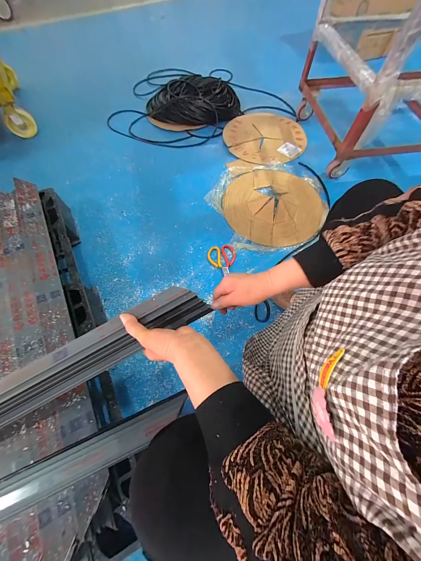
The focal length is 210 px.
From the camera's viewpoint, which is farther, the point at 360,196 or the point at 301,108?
the point at 301,108

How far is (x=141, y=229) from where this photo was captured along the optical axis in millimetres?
955

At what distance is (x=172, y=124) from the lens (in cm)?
125.0

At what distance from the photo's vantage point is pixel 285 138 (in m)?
1.202

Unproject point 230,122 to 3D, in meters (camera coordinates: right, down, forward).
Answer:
(0.117, -0.929, 1.246)

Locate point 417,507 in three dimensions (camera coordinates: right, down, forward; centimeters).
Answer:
(10.4, 11.4, 10.6)

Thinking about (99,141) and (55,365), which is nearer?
(55,365)

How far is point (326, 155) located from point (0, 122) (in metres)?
1.766

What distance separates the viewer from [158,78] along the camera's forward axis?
152.5 centimetres

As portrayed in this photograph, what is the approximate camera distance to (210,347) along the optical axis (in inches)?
12.10

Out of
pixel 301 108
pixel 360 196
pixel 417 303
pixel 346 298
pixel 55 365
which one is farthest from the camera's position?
pixel 301 108

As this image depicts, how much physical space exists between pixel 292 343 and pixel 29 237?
0.846m

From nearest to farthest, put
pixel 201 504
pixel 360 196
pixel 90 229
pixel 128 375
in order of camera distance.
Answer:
1. pixel 201 504
2. pixel 360 196
3. pixel 128 375
4. pixel 90 229

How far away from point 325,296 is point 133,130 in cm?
151.1

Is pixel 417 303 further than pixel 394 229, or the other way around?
pixel 394 229

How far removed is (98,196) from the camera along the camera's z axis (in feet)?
3.377

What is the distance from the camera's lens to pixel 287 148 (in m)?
1.160

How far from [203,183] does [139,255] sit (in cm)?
50.4

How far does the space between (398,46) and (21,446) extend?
1.425m

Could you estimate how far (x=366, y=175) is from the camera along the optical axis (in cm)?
115.1

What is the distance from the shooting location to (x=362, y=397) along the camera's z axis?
0.458 ft

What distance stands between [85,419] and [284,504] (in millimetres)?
472

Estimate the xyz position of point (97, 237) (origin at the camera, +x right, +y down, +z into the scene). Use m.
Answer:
(-0.496, -0.190, 0.931)
